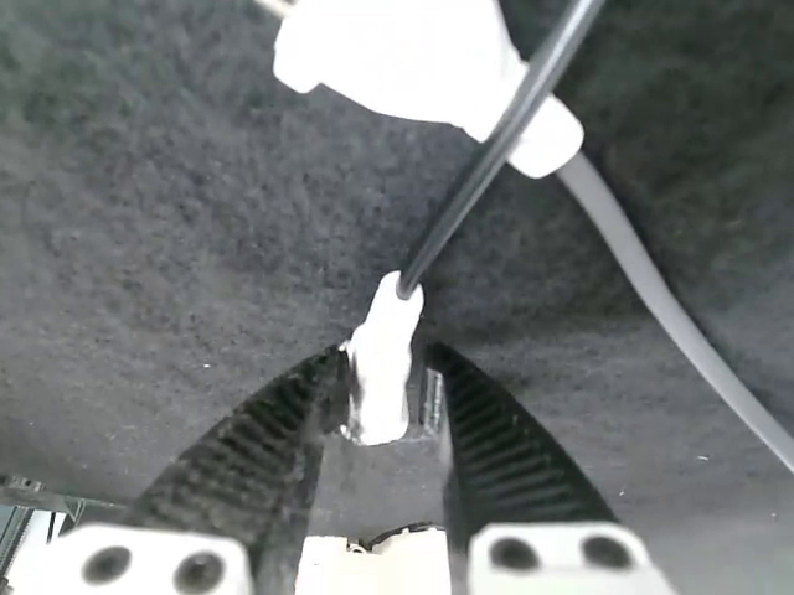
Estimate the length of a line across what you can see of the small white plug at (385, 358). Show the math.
Real size ~ 1.5 cm
Opposite edges: (347, 354), (411, 362)
Apparent size = sqrt((411 - 347)**2 + (362 - 354)**2) = 64 px
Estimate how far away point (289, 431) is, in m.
0.100
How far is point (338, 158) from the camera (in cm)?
9.1
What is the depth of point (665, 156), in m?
0.085
